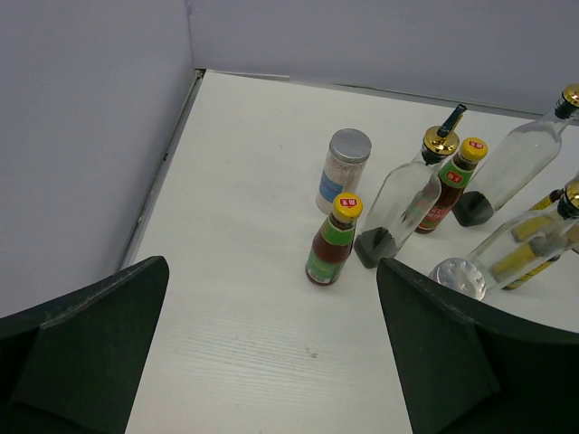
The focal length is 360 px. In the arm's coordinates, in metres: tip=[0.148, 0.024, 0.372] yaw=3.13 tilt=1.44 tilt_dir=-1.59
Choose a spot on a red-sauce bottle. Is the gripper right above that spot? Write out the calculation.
Red-sauce bottle: pixel (334, 239)
Going straight down, the gripper lands at: (264, 381)
Gap right in the picture ≈ 0.075 m
Gap up in the picture ≈ 0.141 m
Picture right, in the arm's axes = (cos(yaw), sin(yaw)) = (cos(3.13), sin(3.13)) = (-1.000, 0.012)
Picture up, in the arm's axes = (-sin(yaw), cos(yaw)) = (-0.012, -1.000)
Move = gap right × picture right + gap up × picture up = 0.075 × (-1.000, 0.012) + 0.141 × (-0.012, -1.000) = (-0.077, -0.140) m
New position = tip + move = (0.148, 0.024) + (-0.077, -0.140) = (0.071, -0.116) m
Length of the move = √((-0.077)² + (-0.140)²) = 0.160 m
Lined up (within 0.02 m)? 0.160 ≥ 0.02, so no
